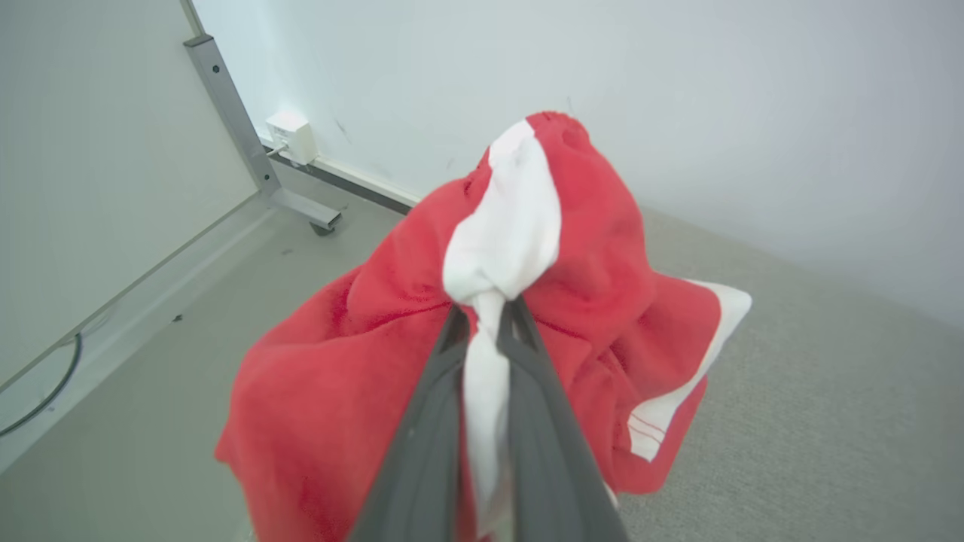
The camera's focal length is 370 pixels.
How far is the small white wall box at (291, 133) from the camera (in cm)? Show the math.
Real size ≈ 11.7 cm
Endpoints: (284, 110), (300, 164)
Size in pixels = sqrt((300 - 284)^2 + (164 - 110)^2) = 56 px
Distance from the camera = focal length * real size / size in pixels = 370 * 11.7 / 56 = 77.3 cm
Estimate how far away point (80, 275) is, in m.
0.577
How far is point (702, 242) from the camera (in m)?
0.533
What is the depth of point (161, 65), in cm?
55.6
